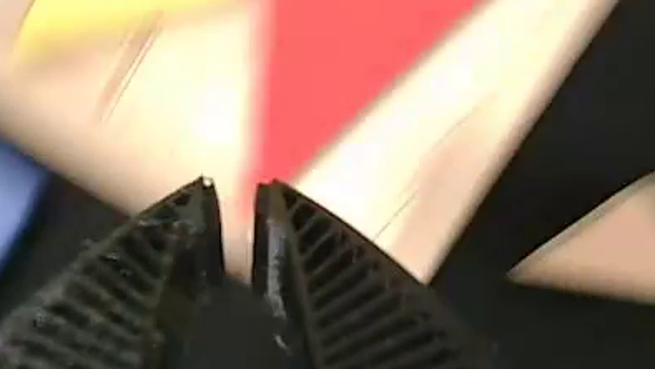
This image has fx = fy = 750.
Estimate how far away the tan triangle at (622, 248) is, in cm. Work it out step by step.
Physical size ≈ 2.8 cm
Opposite edges: (614, 299), (632, 185)
Size in the image = √((632 − 614)² + (299 − 185)²) = 115 px
Depth = focal length × physical size ÷ size in the image = 750 × 2.8 ÷ 115 = 18.3 cm
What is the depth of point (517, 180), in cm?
17.9
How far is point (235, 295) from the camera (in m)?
0.18
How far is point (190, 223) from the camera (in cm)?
11.6
